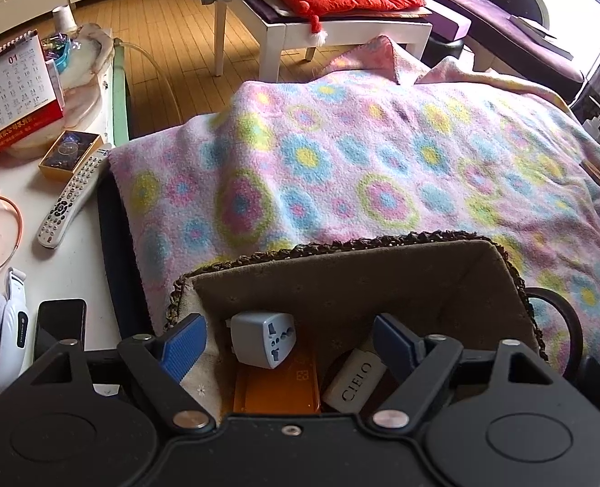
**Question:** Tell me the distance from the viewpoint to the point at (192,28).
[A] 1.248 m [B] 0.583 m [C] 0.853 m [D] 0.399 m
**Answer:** A

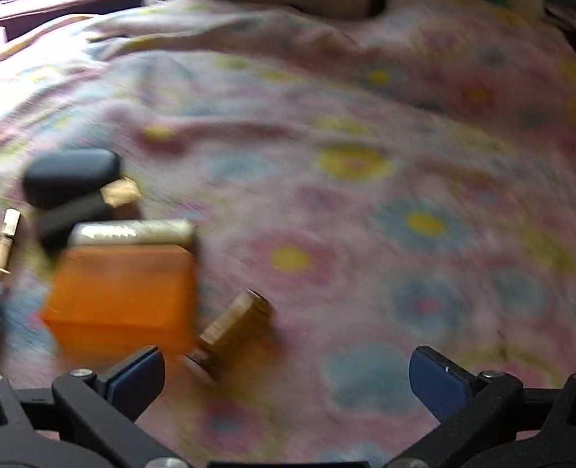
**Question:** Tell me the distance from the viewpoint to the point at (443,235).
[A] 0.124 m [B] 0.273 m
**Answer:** B

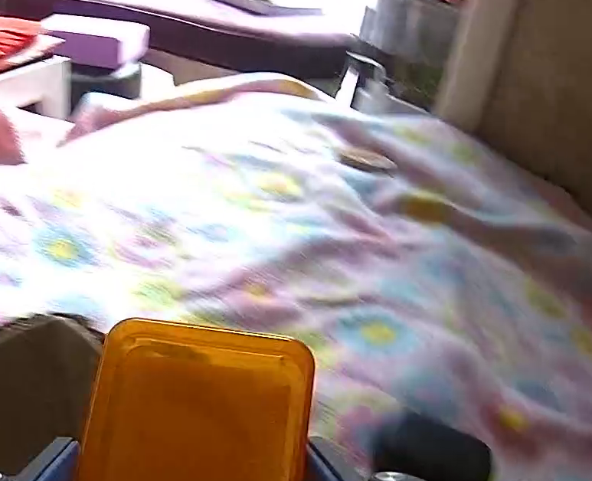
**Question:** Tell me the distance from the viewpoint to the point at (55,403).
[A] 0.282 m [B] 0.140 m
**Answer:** A

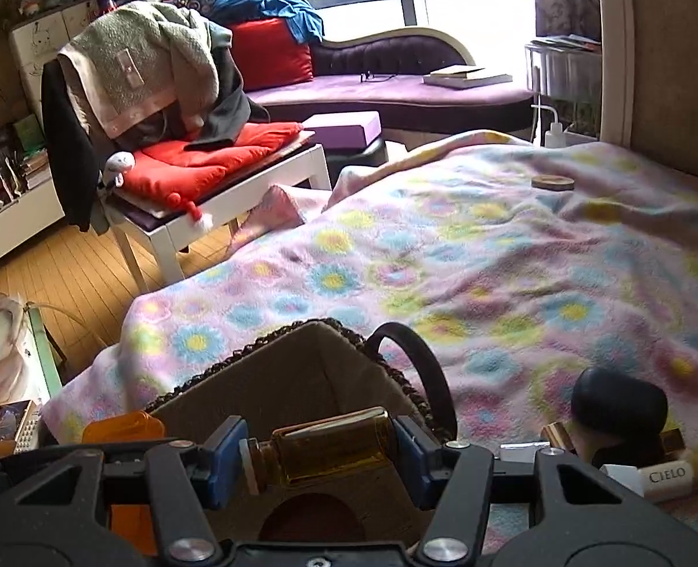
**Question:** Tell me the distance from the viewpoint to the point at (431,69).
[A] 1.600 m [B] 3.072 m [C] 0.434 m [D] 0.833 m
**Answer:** A

